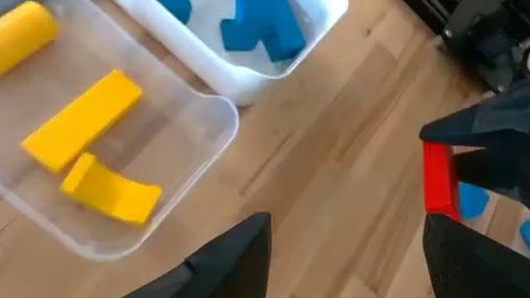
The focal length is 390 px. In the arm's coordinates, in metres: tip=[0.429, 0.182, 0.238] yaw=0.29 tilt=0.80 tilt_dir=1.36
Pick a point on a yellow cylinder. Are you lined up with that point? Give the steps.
Yellow cylinder: pixel (5, 41)
Going straight down, the gripper lands at: (199, 278)
Error right in the picture ≈ -0.157 m
Error up in the picture ≈ 0.157 m
Picture right, in the arm's axes = (cos(yaw), sin(yaw)) = (cos(0.29), sin(0.29)) = (0.958, 0.286)
Picture up, in the arm's axes = (-sin(yaw), cos(yaw)) = (-0.286, 0.958)
Move = error right · picture right + error up · picture up = -0.157 · (0.958, 0.286) + 0.157 · (-0.286, 0.958) = (-0.195, 0.106) m
New position = tip + move = (0.429, 0.182) + (-0.195, 0.106) = (0.234, 0.288) m
Distance to move = √((-0.195)² + 0.106²) = 0.222 m
Lined up (within 0.02 m)? 0.222 ≥ 0.02, so no
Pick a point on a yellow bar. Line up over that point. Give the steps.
Yellow bar: pixel (71, 130)
Going straight down, the gripper lands at: (199, 278)
Error right in the picture ≈ -0.107 m
Error up in the picture ≈ 0.103 m
Picture right, in the arm's axes = (cos(yaw), sin(yaw)) = (cos(0.29), sin(0.29)) = (0.958, 0.286)
Picture up, in the arm's axes = (-sin(yaw), cos(yaw)) = (-0.286, 0.958)
Move = error right · picture right + error up · picture up = -0.107 · (0.958, 0.286) + 0.103 · (-0.286, 0.958) = (-0.132, 0.068) m
New position = tip + move = (0.429, 0.182) + (-0.132, 0.068) = (0.297, 0.250) m
Distance to move = √((-0.132)² + 0.068²) = 0.148 m
Lined up before moving (within 0.02 m)? 0.148 ≥ 0.02, so no
